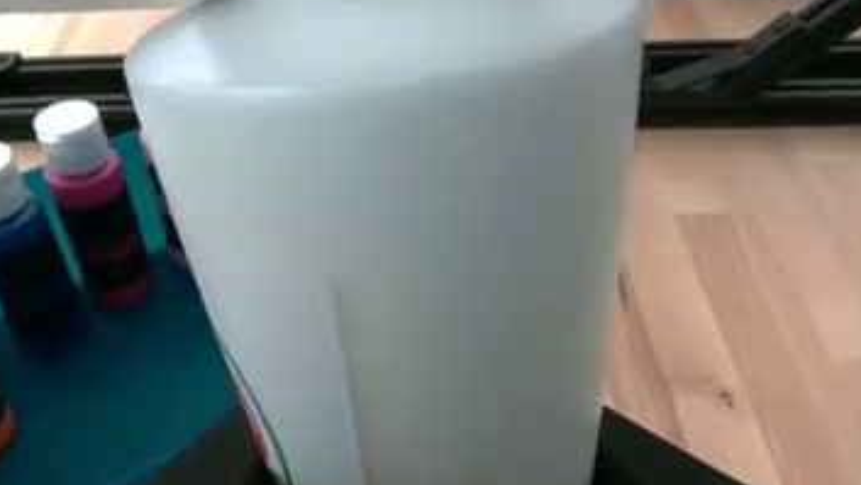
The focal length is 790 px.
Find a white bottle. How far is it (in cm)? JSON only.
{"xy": [386, 98], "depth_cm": 5.8}
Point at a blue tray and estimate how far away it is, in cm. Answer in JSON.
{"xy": [115, 405], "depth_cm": 35.0}
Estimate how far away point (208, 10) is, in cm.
6.9
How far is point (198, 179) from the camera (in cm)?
6.7
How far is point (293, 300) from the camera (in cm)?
6.9
